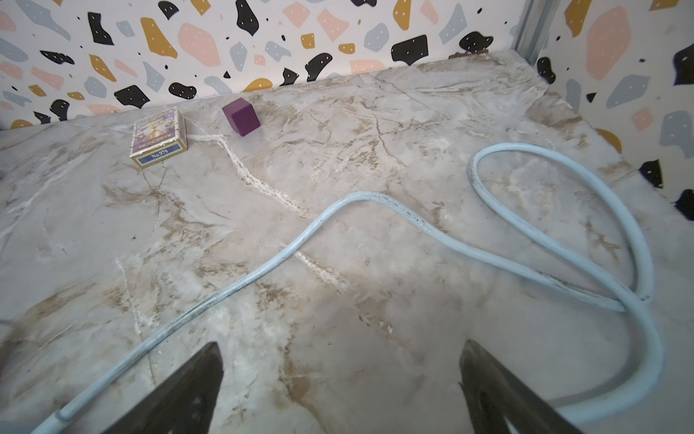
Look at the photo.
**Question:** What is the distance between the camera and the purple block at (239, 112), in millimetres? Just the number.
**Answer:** 297

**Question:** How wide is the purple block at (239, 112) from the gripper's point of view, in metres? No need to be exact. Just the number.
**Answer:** 0.03

